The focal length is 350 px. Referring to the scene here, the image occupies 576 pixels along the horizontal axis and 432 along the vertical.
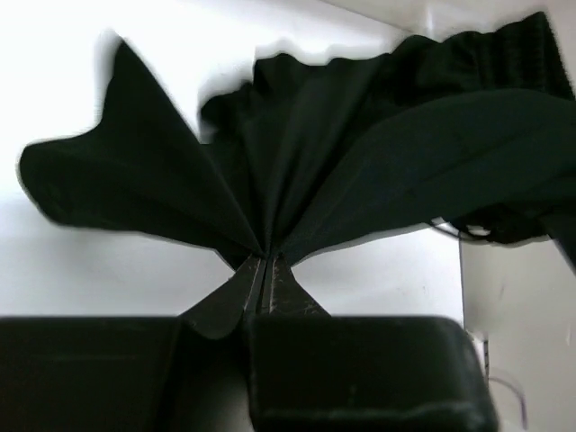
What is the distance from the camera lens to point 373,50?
692mm

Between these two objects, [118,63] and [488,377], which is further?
[488,377]

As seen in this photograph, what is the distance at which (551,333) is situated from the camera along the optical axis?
2.516ft

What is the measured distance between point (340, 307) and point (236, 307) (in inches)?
22.90

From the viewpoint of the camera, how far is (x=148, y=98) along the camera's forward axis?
255 mm

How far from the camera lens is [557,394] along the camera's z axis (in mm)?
766

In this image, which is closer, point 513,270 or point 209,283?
point 209,283

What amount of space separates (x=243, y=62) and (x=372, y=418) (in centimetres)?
57.7

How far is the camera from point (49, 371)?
31mm

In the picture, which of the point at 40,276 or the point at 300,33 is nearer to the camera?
the point at 40,276

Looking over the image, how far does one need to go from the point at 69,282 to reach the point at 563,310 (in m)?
0.922

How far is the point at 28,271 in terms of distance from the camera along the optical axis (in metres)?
0.394

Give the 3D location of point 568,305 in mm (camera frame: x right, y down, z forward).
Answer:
(604, 181, 735)

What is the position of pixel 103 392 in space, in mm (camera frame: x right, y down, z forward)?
(-15, 15, 30)

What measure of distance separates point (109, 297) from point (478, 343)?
871mm

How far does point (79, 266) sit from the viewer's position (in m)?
0.421

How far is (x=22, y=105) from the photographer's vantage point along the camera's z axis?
39.3 centimetres

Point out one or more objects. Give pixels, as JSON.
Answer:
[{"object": "cloth", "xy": [297, 172]}]
